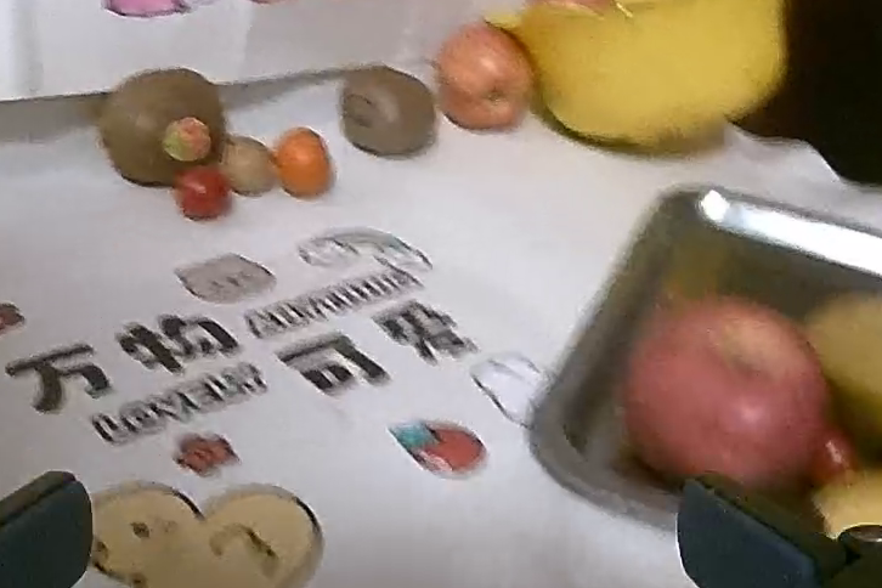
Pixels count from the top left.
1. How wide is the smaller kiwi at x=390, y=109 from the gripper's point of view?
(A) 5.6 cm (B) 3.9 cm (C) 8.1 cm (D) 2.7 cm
A
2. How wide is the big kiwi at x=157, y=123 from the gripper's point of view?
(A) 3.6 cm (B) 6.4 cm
B
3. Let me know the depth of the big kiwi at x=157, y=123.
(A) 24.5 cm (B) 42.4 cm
B
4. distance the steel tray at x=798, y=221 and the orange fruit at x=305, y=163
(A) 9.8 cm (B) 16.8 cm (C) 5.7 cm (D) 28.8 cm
D
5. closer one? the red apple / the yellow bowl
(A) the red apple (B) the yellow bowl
A
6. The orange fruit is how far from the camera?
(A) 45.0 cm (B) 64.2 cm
A
